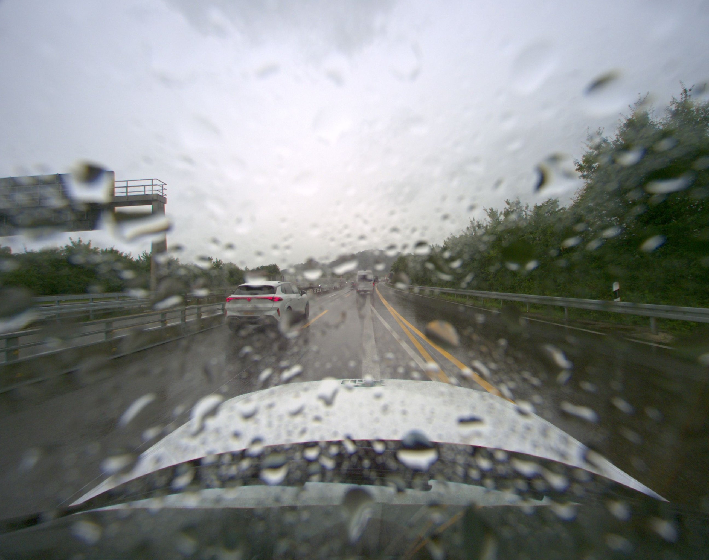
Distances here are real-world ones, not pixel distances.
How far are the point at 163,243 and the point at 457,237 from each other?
86.5 ft

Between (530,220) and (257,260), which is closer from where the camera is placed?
(257,260)

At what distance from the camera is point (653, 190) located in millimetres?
9394

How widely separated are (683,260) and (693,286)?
0.96 metres

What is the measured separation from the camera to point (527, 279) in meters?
15.9

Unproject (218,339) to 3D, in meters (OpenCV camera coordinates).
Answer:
(-3.76, 1.61, 7.08)

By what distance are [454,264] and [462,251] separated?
199 centimetres

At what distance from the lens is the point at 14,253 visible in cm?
2986

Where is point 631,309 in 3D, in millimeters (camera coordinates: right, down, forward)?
(7480, 857, 7305)

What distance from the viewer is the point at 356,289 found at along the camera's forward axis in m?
28.1

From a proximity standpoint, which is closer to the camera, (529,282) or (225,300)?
(225,300)

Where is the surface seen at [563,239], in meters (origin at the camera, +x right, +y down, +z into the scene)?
(10.62, -2.02, 13.78)

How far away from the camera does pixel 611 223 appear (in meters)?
11.1

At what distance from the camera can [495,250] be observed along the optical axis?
1930 centimetres

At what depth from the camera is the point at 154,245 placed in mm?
17777

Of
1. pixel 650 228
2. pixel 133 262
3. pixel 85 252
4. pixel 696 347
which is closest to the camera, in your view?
pixel 696 347

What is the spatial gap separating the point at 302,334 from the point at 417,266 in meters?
44.1

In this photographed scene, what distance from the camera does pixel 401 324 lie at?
8.89 m

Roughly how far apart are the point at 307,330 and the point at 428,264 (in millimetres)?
33867

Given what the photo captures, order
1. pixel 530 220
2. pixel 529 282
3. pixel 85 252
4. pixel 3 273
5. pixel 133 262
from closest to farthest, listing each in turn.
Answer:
1. pixel 529 282
2. pixel 530 220
3. pixel 3 273
4. pixel 85 252
5. pixel 133 262

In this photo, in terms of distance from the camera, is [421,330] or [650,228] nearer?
[421,330]

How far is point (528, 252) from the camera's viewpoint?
669 inches

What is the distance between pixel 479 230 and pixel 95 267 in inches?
1974
